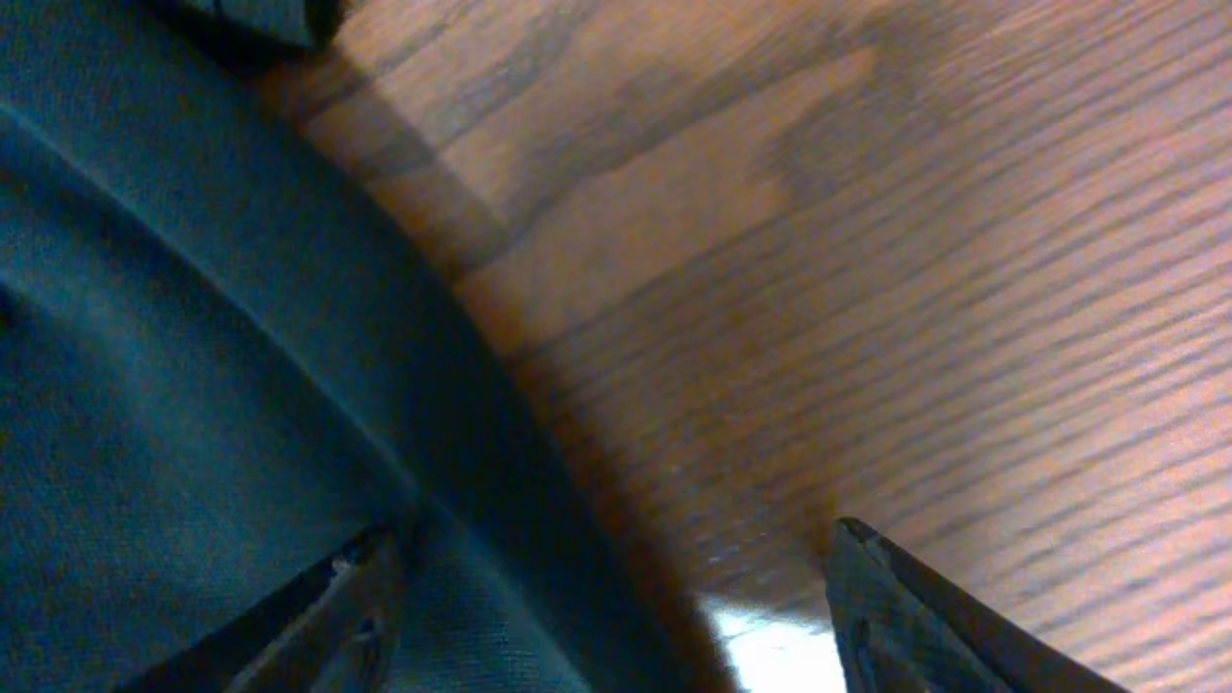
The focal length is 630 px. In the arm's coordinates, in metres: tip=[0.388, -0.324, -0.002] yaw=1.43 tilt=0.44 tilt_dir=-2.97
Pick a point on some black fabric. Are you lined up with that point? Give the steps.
Black fabric: at (258, 397)
Spot straight below the gripper: (609, 570)
Error right in the image ≈ -0.060 m
Error up in the image ≈ 0.026 m
Image right, in the arm's axes = (cos(yaw), sin(yaw)) = (cos(1.43), sin(1.43)) = (0.140, 0.990)
Image up, in the arm's axes = (-sin(yaw), cos(yaw)) = (-0.990, 0.140)
Move = error right * image right + error up * image up = -0.060 * (0.140, 0.990) + 0.026 * (-0.990, 0.140) = (-0.034, -0.056) m
New position = tip + move = (0.388, -0.324) + (-0.034, -0.056) = (0.354, -0.380) m
Distance to move = sqrt((-0.034)^2 + (-0.056)^2) = 0.066 m
Lined up (within 0.02 m)? 0.066 >= 0.02, so no
